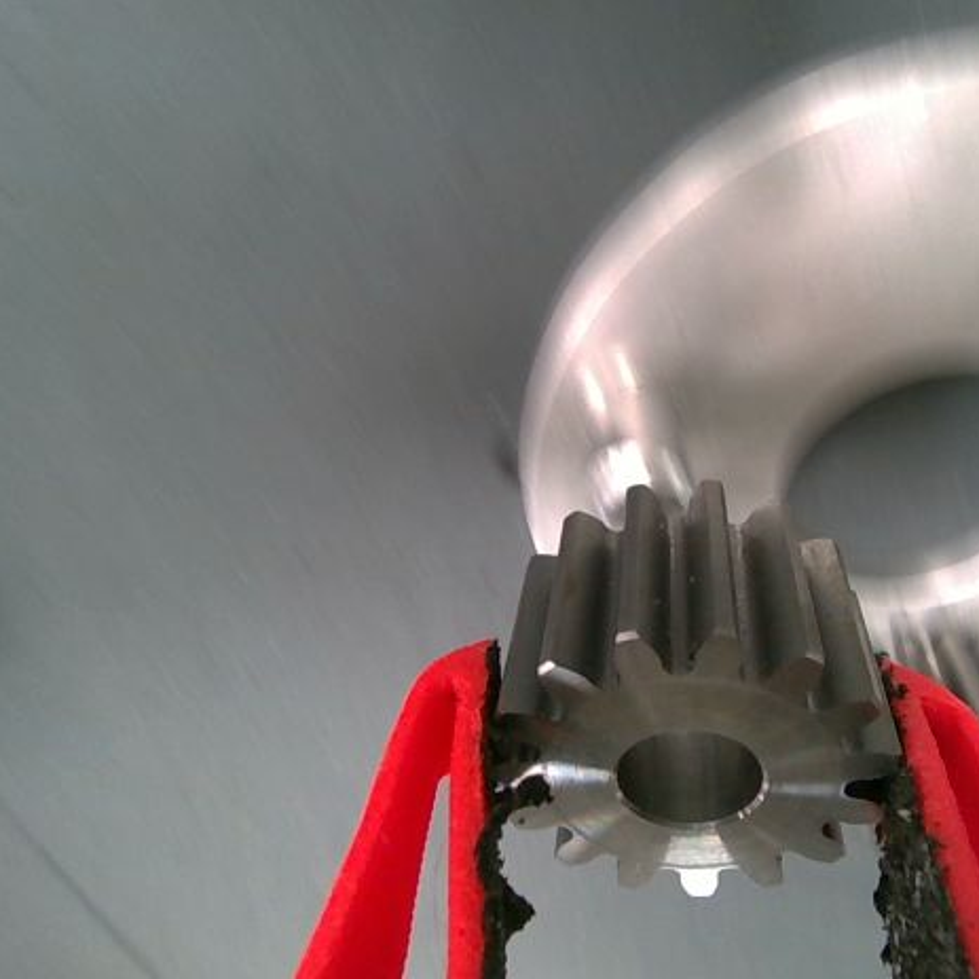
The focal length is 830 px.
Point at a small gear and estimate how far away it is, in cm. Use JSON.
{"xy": [696, 703], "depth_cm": 7.8}
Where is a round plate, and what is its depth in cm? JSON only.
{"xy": [916, 212], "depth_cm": 12.1}
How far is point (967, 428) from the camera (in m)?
0.145
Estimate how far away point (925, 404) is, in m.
0.141
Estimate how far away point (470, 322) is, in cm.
13.2
